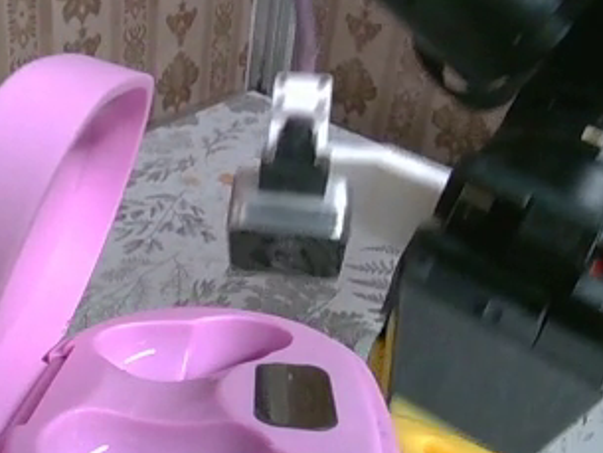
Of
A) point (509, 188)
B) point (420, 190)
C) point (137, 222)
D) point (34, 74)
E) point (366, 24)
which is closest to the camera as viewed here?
point (34, 74)

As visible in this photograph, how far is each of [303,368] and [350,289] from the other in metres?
0.548

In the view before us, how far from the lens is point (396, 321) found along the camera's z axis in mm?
226

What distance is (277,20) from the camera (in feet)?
3.086

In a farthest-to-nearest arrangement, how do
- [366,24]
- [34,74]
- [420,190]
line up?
[366,24]
[420,190]
[34,74]

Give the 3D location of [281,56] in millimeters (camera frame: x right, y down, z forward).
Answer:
(-26, -213, 965)

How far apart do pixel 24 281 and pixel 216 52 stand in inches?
34.08

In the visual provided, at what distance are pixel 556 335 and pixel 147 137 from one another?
24.85 inches

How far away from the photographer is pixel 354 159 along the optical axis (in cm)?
26.0

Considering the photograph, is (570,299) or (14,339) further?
(570,299)

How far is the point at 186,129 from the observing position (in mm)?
834

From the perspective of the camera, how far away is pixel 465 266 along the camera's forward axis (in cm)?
23.8

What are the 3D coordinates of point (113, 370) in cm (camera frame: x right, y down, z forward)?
(-2.1, 1.6, 8.6)

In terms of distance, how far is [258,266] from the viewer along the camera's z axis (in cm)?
28.0

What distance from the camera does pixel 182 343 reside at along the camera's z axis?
102 mm

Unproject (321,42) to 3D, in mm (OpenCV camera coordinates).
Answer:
(23, -224, 943)

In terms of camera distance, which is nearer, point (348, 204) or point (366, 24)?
point (348, 204)

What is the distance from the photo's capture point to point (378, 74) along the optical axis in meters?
0.911

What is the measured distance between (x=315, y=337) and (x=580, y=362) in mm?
144

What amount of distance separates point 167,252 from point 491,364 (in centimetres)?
45.1

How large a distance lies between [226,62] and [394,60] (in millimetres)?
203

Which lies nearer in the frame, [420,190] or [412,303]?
[412,303]

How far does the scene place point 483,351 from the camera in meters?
0.222
